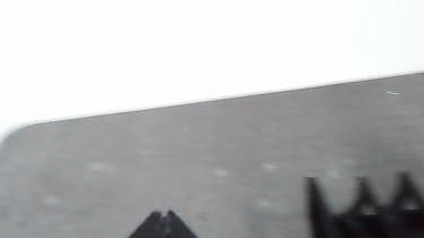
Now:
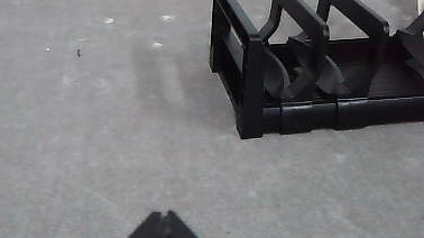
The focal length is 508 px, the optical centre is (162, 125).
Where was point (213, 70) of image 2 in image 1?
[314, 237]
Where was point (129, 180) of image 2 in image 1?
out of view
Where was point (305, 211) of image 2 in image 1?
out of view
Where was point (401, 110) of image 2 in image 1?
out of view
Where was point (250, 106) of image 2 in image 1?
out of view
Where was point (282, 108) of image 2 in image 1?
out of view
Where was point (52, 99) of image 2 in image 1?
out of view
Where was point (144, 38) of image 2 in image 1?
[253, 196]
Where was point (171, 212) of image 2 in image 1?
on the gripper
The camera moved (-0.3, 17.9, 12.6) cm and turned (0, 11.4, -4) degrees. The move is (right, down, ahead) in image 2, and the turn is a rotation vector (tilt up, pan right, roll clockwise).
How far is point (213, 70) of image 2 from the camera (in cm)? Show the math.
In image 1: (314, 237)
Lens distortion: small
Corrected for the turn = (314, 237) rotated by (0, -11.4, 4) degrees = (201, 239)
Shift in y = 239 - 70 = 169 px
Pixels from centre = 239 - 125 = 114 px
Depth = (focal length × move down - pixels from centre × move ahead) / shift = (508 × 17.9 - 114 × 12.6) / 169 = (9093.2 - 1436.4) / 169 = 7656.8 / 169 = 45.3 cm
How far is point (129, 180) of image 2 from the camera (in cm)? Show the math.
In image 1: out of view, so can't triangulate
Depth ≈ 32.7 cm
